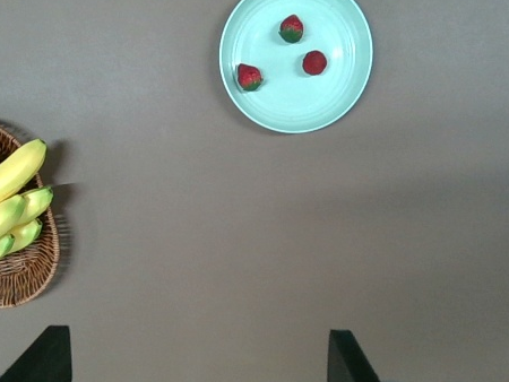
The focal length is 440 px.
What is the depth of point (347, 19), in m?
0.570
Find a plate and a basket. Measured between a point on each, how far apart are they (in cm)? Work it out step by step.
Plate: pixel (293, 102), depth ≈ 59.8 cm
Basket: pixel (11, 280), depth ≈ 65.3 cm
Offset across the image ≈ 48.6 cm
Depth offset = 65.3 - 59.8 = 5.5 cm
Distance = √(offset across the image² + depth offset²) = √(48.6² + 5.5²) = 48.9 cm
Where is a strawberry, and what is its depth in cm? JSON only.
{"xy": [290, 28], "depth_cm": 55.4}
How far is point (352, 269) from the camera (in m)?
0.649
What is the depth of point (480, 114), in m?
0.602
